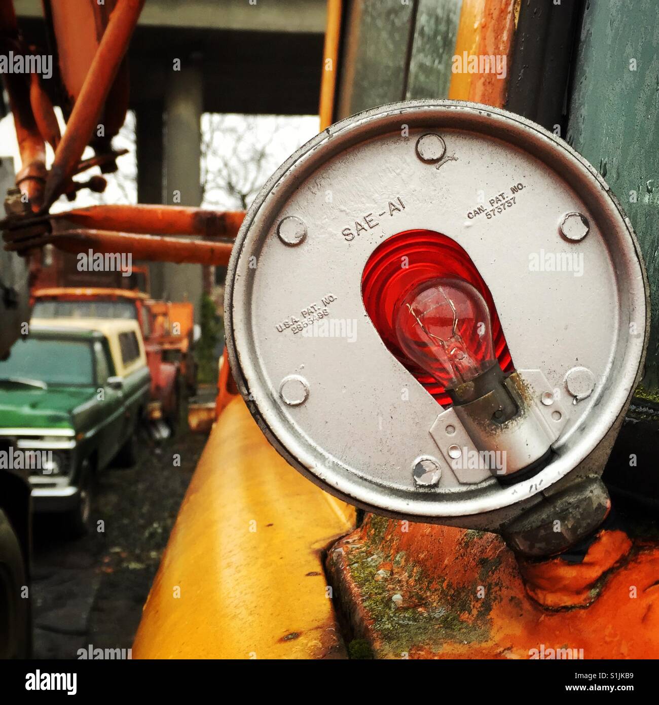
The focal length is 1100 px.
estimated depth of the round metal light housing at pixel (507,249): 30.6 centimetres
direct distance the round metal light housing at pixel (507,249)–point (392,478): 7.1 centimetres
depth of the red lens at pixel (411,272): 31.0 centimetres
